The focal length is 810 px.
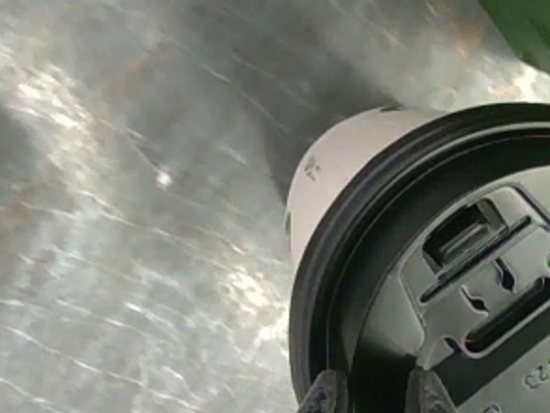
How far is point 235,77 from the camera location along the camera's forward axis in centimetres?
25.8

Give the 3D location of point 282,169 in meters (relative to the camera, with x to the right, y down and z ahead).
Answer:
(0.003, -0.011, 0.268)

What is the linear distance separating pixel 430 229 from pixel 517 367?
0.034 m

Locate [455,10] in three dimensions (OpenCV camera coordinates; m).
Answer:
(0.058, -0.062, 0.259)

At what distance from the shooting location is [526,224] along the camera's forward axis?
5.48 inches

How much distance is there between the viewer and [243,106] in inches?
10.27

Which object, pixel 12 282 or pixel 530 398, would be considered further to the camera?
pixel 12 282

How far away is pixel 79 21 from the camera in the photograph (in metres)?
0.249

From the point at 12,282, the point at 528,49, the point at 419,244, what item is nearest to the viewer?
the point at 419,244

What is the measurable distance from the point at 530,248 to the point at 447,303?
1.8 centimetres

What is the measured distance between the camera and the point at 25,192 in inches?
10.29

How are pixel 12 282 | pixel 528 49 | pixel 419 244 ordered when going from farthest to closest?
pixel 12 282
pixel 528 49
pixel 419 244

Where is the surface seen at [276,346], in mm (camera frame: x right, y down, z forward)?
(1, 50, 287)

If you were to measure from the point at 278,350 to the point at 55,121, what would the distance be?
10.5cm

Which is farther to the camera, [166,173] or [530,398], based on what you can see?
[166,173]

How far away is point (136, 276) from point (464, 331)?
152 millimetres

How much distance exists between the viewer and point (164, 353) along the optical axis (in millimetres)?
283

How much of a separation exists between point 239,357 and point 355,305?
15.2 cm

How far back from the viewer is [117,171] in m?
0.263

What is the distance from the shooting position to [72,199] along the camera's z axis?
0.264 meters

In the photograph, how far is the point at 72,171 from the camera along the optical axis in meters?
0.261

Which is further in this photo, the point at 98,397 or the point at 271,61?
the point at 98,397

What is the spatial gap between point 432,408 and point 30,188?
0.178 m
